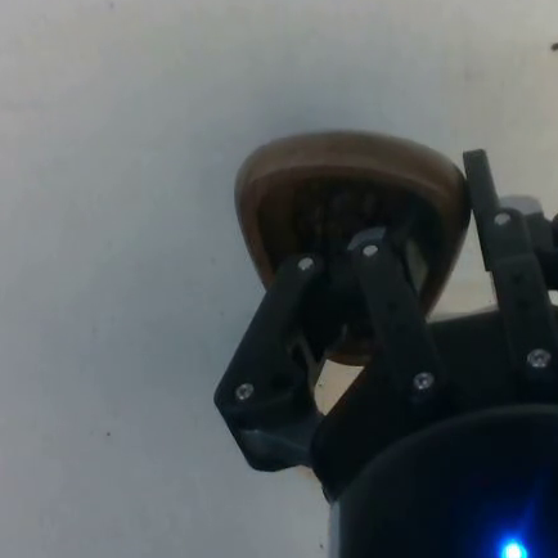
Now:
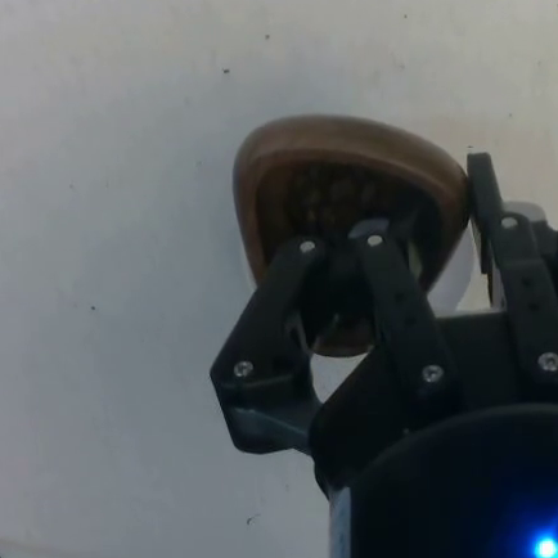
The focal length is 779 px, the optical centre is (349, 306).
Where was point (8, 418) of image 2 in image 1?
[18, 526]
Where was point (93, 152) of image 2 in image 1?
[115, 300]
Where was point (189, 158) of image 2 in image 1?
[212, 309]
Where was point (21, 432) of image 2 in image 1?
[30, 539]
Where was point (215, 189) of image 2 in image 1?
[236, 336]
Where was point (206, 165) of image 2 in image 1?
[228, 315]
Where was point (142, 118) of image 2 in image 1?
[166, 273]
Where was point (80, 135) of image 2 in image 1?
[103, 285]
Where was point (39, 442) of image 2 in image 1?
[48, 549]
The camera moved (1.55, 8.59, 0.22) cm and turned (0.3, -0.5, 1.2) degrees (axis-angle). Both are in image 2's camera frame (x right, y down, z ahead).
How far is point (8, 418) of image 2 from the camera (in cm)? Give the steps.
Match in image 1: (18, 526)
Lens distortion: small
Without the rotation = (18, 526) rotated by (-0.3, 0.5, -1.2) degrees = (30, 536)
Disparity in y = 536 - 418 = 118 px
Pixels from centre = 536 - 306 = 230 px
Depth = (focal length * move down - pixels from centre * move ahead) / disparity = (779 * 8.59 - 230 * 0.22) / 118 = (6691.61 - 50.6) / 118 = 6641.01 / 118 = 56.3 cm
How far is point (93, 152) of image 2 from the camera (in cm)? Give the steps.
Match in image 1: (115, 300)
Lens distortion: small
Without the rotation = (115, 300) rotated by (-0.3, 0.5, -1.2) degrees = (122, 309)
Disparity in y = 309 - 152 = 157 px
Pixels from centre = 309 - 306 = 3 px
Depth = (focal length * move down - pixels from centre * move ahead) / disparity = (779 * 8.59 - 3 * 0.22) / 157 = (6691.61 - 0.66) / 157 = 6690.95 / 157 = 42.6 cm
